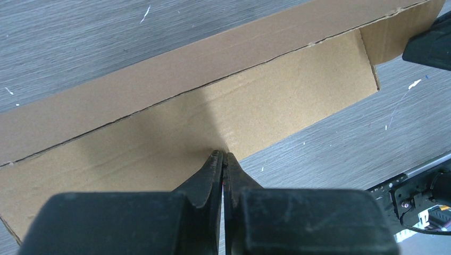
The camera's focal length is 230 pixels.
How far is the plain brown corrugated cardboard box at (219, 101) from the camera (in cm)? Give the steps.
Real size ≈ 7.7 cm
Opposite edges: (197, 42), (240, 158)
Size in the image = √((240 - 197)² + (158 - 42)²) = 124 px
Depth = focal length · real size / size in the image = 230 · 7.7 / 124 = 14.3 cm
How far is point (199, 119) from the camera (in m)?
0.144
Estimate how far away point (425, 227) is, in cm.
45.2
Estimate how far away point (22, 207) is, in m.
0.129
